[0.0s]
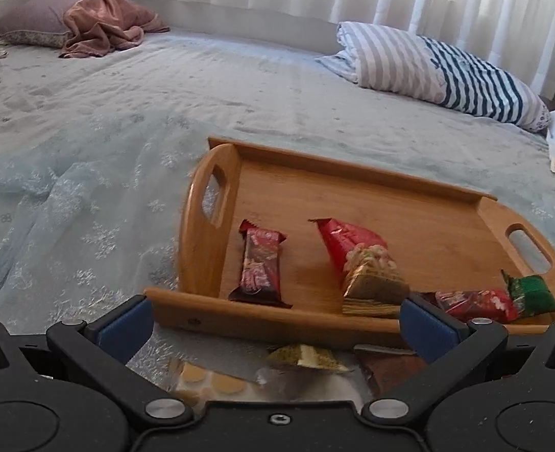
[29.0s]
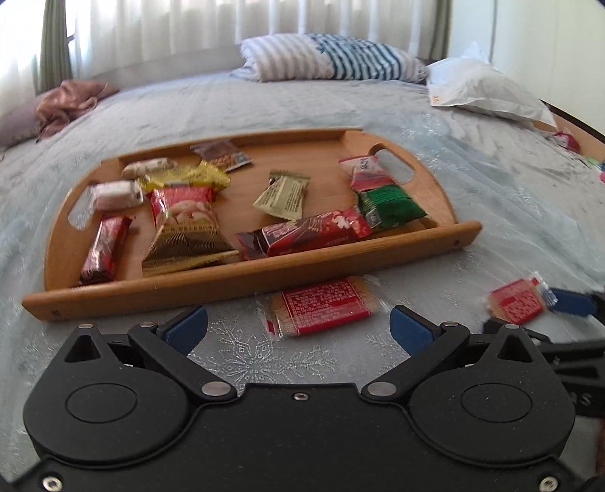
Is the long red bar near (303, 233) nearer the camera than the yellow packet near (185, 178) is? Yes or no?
Yes
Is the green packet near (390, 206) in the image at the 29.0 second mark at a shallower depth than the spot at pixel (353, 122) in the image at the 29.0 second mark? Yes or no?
Yes
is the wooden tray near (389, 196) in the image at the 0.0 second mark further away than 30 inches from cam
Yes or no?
No
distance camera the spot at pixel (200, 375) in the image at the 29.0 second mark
2.5 inches
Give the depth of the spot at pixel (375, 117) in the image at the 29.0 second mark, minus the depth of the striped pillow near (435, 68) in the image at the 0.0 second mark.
-26.9 inches
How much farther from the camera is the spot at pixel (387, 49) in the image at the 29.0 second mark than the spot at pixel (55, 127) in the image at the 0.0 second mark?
28.7 inches
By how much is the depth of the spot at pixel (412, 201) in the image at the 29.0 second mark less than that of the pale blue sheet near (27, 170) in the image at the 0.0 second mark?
3.0 inches
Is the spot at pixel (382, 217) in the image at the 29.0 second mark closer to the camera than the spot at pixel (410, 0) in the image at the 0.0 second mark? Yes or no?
Yes
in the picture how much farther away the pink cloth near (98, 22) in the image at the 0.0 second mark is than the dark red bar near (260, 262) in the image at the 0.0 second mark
23.4 inches
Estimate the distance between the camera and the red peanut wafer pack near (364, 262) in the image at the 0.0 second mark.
9.6 inches
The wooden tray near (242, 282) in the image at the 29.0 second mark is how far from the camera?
6.6 inches
